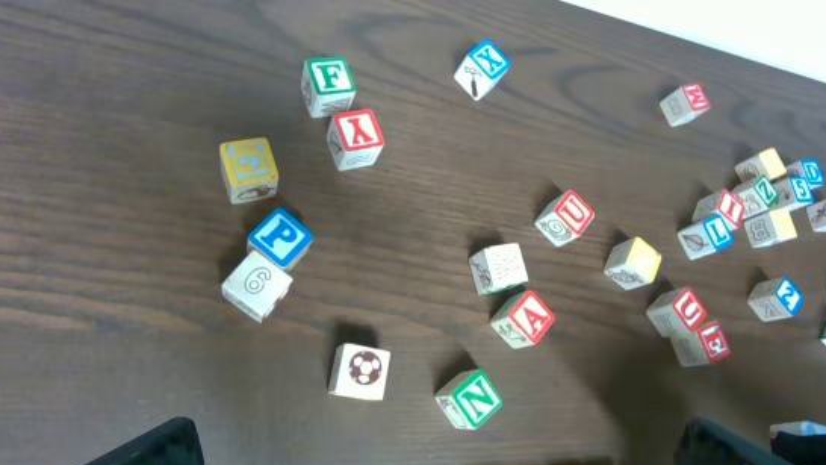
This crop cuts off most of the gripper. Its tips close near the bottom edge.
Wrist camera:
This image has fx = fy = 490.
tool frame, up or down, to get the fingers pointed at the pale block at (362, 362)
down

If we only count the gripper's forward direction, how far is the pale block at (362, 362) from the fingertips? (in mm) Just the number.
178

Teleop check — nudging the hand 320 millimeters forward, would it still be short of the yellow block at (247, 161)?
no

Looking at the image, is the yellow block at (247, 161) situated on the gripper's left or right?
left

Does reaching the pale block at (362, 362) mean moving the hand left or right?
left

